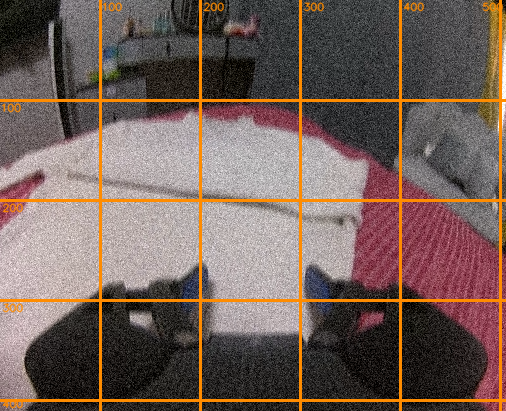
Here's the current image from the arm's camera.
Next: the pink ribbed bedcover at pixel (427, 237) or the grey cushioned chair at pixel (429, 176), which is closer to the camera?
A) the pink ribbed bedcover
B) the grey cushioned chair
A
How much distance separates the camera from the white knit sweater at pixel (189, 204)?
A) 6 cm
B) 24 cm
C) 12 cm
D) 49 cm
B
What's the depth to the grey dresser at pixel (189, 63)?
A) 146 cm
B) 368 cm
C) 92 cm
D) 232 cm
A
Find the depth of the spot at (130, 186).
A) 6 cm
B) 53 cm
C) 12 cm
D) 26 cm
D
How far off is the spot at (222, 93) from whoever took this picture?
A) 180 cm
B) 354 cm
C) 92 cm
A
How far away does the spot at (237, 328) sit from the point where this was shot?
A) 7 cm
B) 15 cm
B
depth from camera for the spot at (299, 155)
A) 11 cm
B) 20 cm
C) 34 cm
C
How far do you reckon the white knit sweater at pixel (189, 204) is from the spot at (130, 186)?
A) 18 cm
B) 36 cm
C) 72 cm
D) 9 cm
D
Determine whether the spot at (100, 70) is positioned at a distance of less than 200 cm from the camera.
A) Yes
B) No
A
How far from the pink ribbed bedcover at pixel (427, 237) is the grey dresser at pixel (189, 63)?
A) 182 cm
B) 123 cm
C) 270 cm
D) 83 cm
A
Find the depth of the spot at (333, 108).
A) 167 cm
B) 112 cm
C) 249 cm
B
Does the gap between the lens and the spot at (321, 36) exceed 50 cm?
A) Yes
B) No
A
